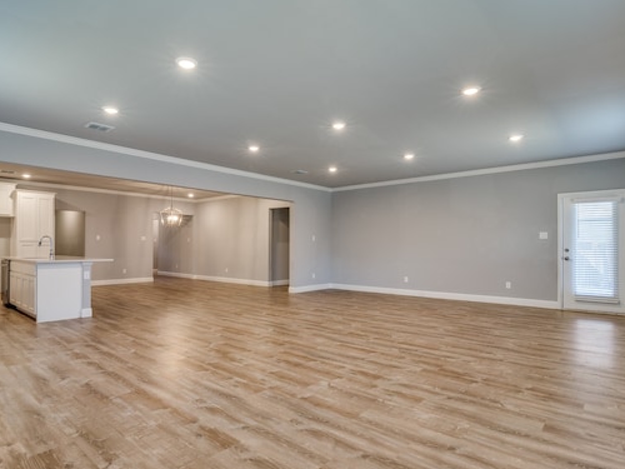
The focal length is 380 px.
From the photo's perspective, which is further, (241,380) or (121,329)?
(121,329)

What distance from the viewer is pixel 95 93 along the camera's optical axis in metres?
3.81

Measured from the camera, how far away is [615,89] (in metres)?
3.92

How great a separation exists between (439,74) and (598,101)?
2073 millimetres

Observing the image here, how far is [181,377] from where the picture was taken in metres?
3.22

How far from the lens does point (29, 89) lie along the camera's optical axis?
3679 mm

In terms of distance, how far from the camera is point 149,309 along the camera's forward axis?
6622mm

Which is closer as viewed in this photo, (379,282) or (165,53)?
(165,53)

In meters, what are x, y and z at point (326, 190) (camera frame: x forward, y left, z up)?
(10.20, -0.37, 1.17)

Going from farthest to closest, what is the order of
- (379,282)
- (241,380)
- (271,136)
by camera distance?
(379,282) > (271,136) > (241,380)

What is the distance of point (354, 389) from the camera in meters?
3.02

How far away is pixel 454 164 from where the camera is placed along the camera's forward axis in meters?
7.39

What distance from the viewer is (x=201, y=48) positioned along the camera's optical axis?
2.98 meters

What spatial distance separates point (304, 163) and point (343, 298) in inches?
123

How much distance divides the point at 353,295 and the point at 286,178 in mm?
3141

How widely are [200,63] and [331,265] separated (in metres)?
7.59

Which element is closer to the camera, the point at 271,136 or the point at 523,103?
the point at 523,103

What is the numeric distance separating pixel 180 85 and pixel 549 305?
7162mm

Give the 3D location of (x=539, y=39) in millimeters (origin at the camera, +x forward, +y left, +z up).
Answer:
(2959, -1710, 1472)

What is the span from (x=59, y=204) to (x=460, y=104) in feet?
32.6

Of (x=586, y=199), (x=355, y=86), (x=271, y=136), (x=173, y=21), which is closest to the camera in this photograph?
(x=173, y=21)

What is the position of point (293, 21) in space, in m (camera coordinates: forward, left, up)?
(2.66, 0.14, 1.48)

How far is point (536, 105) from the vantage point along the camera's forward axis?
4319 millimetres
